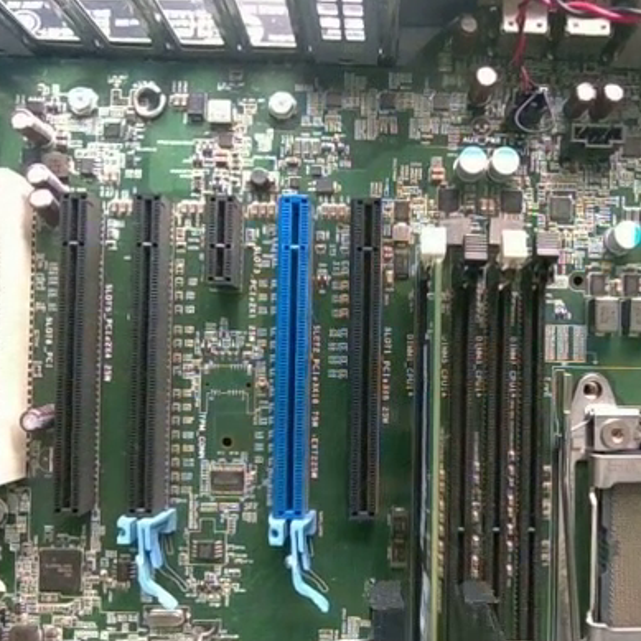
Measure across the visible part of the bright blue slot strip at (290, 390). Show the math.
True size ~ 11.0 cm
Opposite edges: (282, 195), (300, 594)
Apparent size = sqrt((300 - 282)**2 + (594 - 195)**2) = 399 px
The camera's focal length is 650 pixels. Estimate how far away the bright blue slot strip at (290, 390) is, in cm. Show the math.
Distance from the camera = focal length * true size / apparent size = 650 * 11.0 / 399 = 17.9 cm
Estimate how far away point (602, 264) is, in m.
0.195
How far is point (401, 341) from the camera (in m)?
0.193
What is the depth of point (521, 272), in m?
0.188
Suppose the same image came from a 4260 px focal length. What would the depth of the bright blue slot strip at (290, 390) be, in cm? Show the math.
Distance from the camera = focal length * true size / apparent size = 4260 * 11.0 / 399 = 117.4 cm
